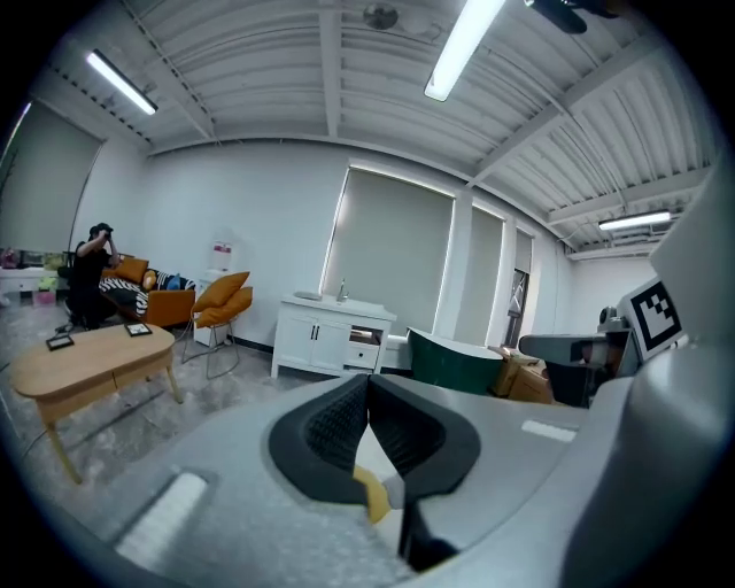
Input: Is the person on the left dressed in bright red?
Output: No, the person is dressed in black.
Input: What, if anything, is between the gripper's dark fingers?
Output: Something white and yellow shows between the fingers, but it isn't clear what it is or whether it is being held.
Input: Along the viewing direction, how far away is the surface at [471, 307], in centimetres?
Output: 225 cm
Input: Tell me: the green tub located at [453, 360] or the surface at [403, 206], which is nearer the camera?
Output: the green tub located at [453, 360]
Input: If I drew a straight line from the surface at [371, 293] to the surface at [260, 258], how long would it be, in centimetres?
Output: 136 cm
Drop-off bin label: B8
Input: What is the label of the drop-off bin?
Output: The drop-off bin's label is B8.
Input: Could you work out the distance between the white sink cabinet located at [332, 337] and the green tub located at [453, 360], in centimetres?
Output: 108 cm
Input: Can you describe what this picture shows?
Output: A wide-angle view past a gripper's dark fingers shows a bright room with a wooden table, orange seating, a white sink cabinet, a green bathtub and a person in black on the left.
